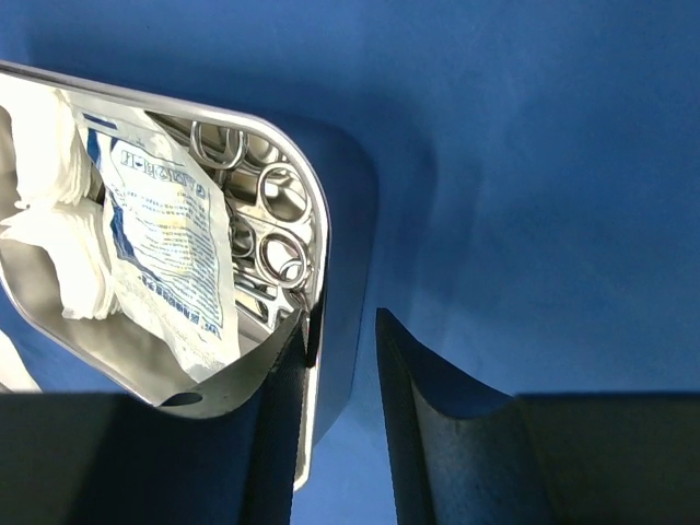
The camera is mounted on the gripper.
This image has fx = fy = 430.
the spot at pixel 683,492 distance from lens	0.029 m
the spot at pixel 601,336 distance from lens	0.136 m
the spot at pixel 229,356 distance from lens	0.192 m
